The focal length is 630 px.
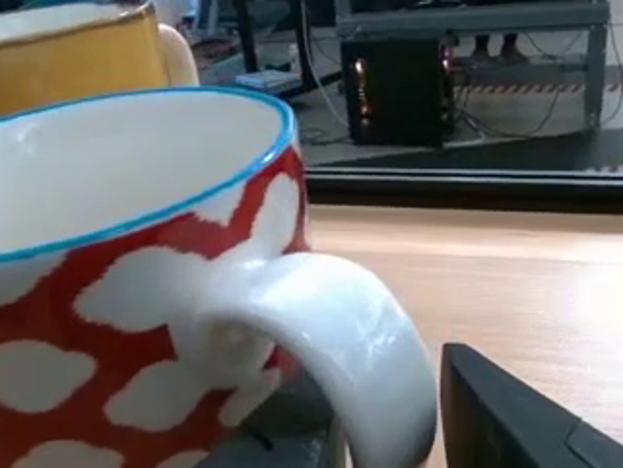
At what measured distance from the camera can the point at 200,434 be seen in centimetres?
9.9

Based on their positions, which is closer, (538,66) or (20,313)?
(20,313)

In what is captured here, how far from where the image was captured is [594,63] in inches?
126.50

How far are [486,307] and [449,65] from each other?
10.314 feet

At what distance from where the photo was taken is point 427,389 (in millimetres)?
89

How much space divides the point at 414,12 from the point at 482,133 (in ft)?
2.283

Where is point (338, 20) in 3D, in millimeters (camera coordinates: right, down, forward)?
(147, -1107, 3330)

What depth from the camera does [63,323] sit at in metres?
0.082

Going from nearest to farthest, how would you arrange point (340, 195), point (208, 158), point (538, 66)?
1. point (208, 158)
2. point (340, 195)
3. point (538, 66)

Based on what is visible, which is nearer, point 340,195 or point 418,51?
point 340,195

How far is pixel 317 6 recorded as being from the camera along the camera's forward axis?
379.9cm

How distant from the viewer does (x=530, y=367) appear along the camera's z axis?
0.205 m

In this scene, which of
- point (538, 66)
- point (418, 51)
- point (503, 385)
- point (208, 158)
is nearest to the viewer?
point (503, 385)

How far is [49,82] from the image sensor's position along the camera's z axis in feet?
0.600

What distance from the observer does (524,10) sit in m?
3.084

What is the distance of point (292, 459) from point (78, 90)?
0.505 ft

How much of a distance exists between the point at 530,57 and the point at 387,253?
11.943ft

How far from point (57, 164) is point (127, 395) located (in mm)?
74

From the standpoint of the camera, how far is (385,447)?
0.271ft

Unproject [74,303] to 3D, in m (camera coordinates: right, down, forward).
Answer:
(-0.030, 0.009, 0.082)

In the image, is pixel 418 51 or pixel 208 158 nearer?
pixel 208 158

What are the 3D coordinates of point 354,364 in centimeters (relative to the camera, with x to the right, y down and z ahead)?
(0.6, 1.7, 8.2)

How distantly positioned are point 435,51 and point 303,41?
97.6cm
